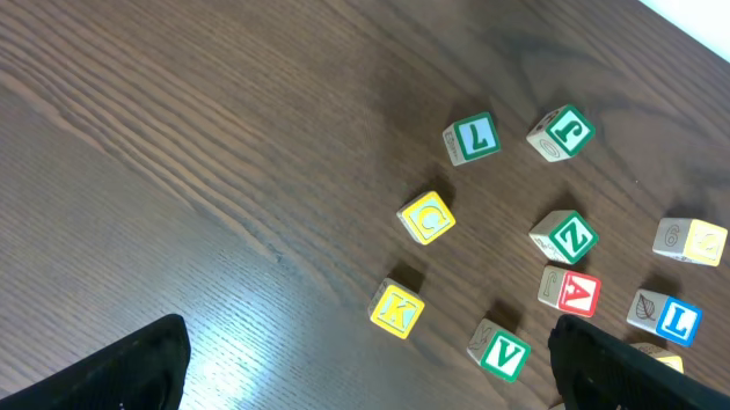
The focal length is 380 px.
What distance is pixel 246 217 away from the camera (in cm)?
29.7

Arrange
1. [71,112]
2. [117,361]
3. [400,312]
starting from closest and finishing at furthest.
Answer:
[117,361]
[400,312]
[71,112]

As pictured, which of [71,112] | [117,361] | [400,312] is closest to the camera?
[117,361]

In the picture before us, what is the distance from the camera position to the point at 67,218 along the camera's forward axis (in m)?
0.288

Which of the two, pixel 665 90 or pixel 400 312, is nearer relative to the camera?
pixel 400 312

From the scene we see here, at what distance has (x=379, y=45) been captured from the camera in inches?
12.13

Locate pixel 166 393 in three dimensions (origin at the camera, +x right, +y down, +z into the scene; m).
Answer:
(-0.045, 0.043, 0.085)

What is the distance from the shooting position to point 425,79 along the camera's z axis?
30.9 centimetres

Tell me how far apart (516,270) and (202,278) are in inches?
9.90

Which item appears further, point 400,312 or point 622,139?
point 622,139

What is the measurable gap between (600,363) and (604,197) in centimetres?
28.5

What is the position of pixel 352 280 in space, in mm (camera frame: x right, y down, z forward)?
(-10, 60, 300)

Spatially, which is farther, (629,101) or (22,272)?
(629,101)

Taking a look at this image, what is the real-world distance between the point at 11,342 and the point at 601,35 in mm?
534

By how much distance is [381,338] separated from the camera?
299 millimetres

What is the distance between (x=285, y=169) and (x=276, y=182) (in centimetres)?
1.2

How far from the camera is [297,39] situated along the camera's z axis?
304 mm

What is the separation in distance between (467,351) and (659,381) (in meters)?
0.258

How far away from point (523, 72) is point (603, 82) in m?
0.071

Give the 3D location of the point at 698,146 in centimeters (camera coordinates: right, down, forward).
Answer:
(28.9, -5.1, 32.1)

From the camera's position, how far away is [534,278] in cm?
30.8

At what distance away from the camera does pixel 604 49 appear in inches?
12.58

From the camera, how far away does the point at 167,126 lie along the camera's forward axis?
0.970 ft
